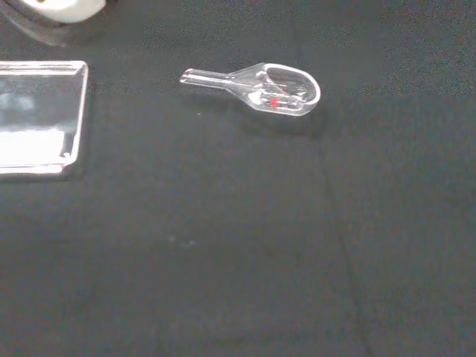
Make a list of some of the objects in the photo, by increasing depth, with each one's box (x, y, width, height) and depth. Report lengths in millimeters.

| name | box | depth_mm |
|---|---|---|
| white object | [0, 129, 65, 38] | 322 |
| clear plastic tray | [0, 61, 89, 115] | 343 |
| clear glass scoop | [180, 63, 141, 53] | 348 |

